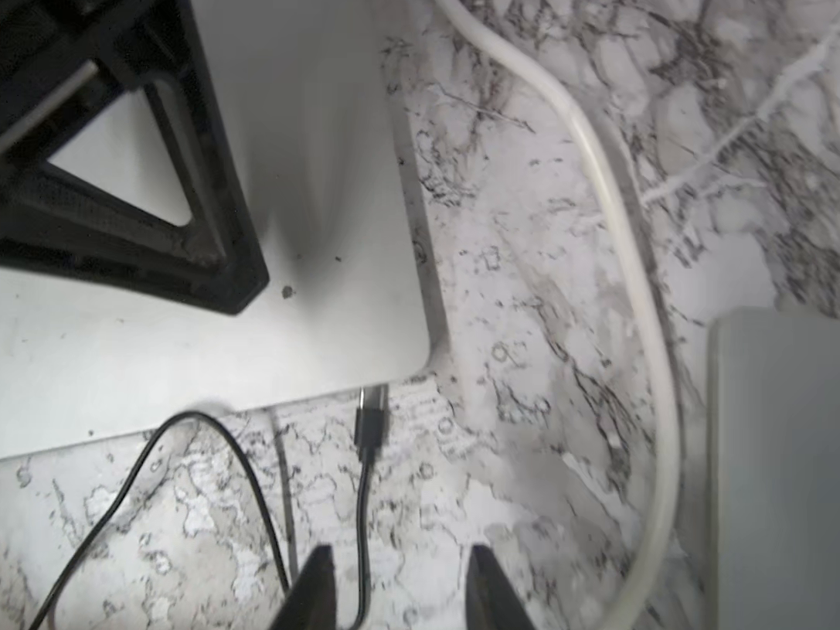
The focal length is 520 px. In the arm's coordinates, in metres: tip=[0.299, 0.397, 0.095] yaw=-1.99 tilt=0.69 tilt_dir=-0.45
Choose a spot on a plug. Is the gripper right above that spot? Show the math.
Plug: pixel (371, 421)
Going straight down, the gripper lands at: (401, 506)
Gap right in the picture ≈ -0.011 m
Gap up in the picture ≈ 0.027 m
Picture right, in the arm's axes = (cos(yaw), sin(yaw)) = (cos(-1.99), sin(-1.99)) = (-0.407, -0.913)
Picture up, in the arm's axes = (-sin(yaw), cos(yaw)) = (0.913, -0.407)
Move = gap right · picture right + gap up · picture up = -0.011 · (-0.407, -0.913) + 0.027 · (0.913, -0.407) = (0.029, -0.001) m
New position = tip + move = (0.299, 0.397) + (0.029, -0.001) = (0.328, 0.396) m
Distance to move = √(0.029² + (-0.001)²) = 0.029 m
Lined up (within 0.02 m)? 0.029 ≥ 0.02, so no
